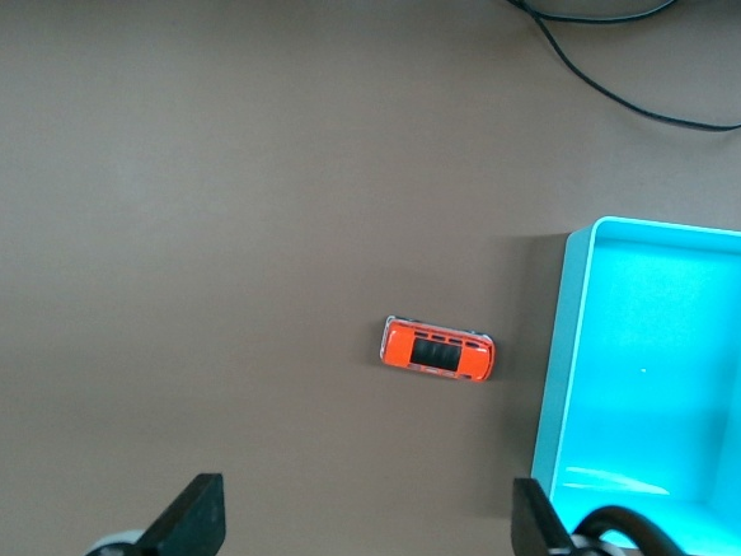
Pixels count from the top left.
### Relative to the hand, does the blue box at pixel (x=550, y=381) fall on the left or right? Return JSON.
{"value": "right"}

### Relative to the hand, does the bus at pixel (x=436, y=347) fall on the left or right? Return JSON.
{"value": "right"}

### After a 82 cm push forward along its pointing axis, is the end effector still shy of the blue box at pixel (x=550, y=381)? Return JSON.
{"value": false}

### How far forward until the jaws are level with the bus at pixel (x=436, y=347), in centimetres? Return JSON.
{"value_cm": 34.6}

